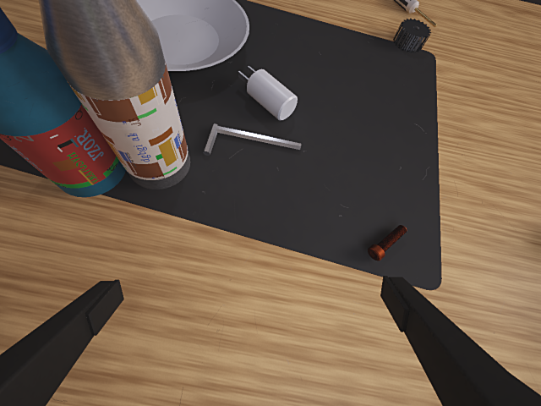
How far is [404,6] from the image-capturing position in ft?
1.255

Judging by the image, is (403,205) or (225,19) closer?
(403,205)

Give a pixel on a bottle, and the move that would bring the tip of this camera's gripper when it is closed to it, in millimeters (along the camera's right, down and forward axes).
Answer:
(120, 83), offset (-65, -93, 21)

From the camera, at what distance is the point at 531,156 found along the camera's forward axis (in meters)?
0.291

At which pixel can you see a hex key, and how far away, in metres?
[246, 136], 0.252 metres

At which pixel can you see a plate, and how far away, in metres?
(197, 30), 0.310 metres

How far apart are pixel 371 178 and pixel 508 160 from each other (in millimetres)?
159

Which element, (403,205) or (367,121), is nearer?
(403,205)

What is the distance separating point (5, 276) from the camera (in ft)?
0.604

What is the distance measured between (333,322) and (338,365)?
0.027m

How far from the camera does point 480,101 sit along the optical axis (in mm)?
320

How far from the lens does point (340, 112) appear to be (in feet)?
0.936

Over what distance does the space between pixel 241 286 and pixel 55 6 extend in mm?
178

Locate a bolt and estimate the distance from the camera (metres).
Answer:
[385,243], 0.216 metres

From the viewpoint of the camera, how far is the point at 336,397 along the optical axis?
176 millimetres

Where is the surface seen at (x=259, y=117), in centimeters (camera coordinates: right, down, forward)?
(-1.0, -8.5, 27.0)

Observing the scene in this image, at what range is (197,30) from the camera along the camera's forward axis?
12.21 inches

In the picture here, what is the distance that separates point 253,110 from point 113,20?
0.541 feet

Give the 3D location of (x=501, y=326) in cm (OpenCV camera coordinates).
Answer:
(17.6, 9.4, 20.8)

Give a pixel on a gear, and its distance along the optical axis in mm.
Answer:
[412,35], 329 mm

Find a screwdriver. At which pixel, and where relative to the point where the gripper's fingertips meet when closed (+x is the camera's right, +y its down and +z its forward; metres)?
(412, 8), offset (0.204, -0.303, 0.264)

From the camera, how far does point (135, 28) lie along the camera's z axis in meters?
0.125

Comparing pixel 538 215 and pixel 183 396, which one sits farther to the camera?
pixel 538 215
